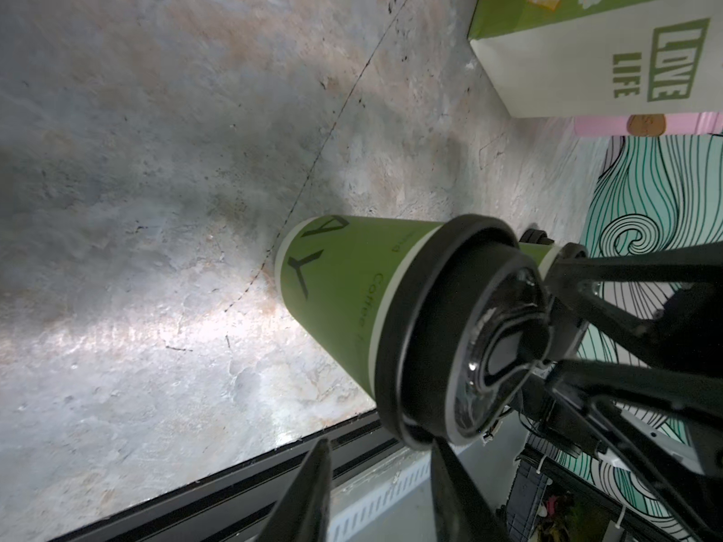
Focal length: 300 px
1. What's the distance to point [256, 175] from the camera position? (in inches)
About 6.2 inches.
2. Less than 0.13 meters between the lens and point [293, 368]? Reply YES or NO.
NO.
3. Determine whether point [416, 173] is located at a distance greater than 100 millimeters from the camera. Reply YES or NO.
YES.
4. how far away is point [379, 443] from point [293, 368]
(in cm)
About 14.2 centimeters.
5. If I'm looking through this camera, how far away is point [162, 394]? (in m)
About 0.154 meters.
